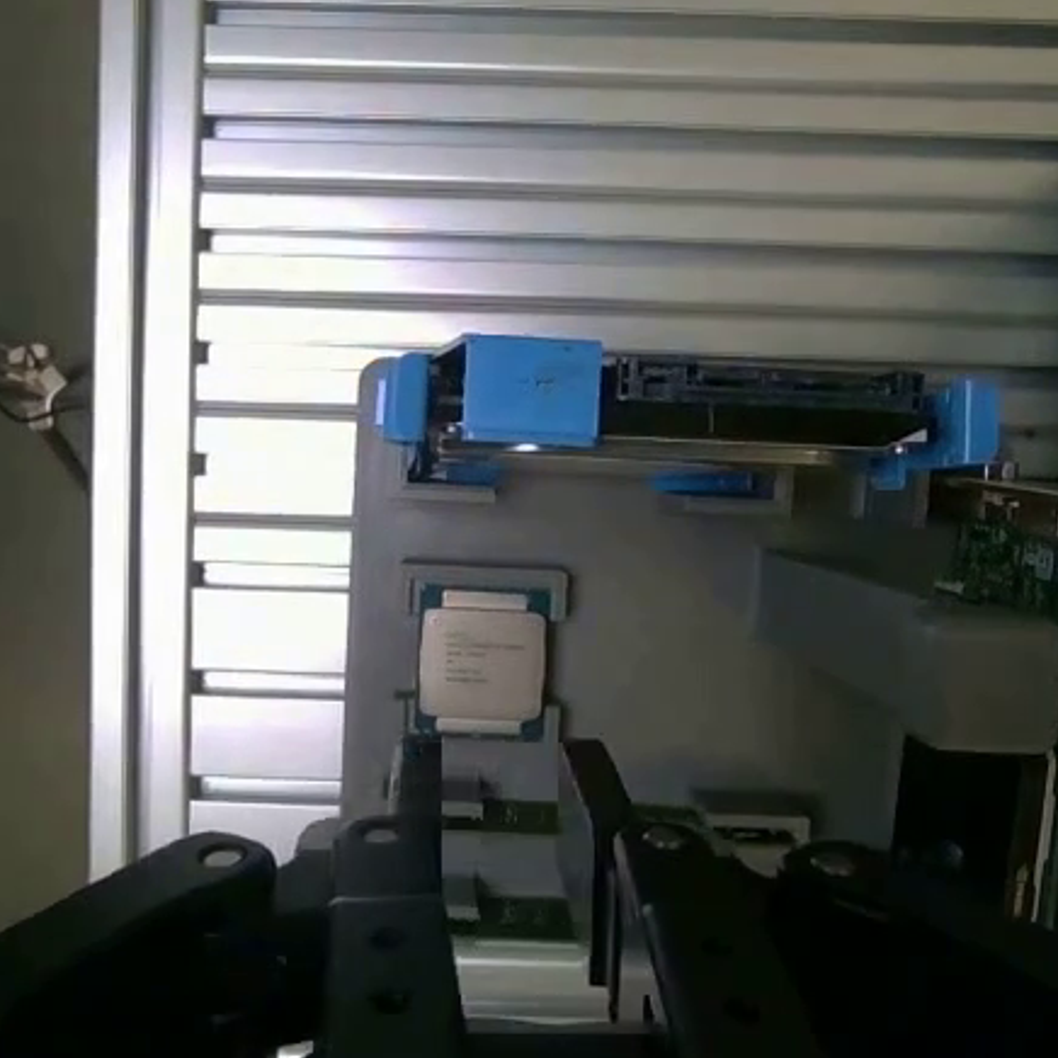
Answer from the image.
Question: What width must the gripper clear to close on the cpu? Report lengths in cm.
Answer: 4.4

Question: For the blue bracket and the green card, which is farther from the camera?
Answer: green card

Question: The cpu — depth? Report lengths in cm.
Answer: 32.6

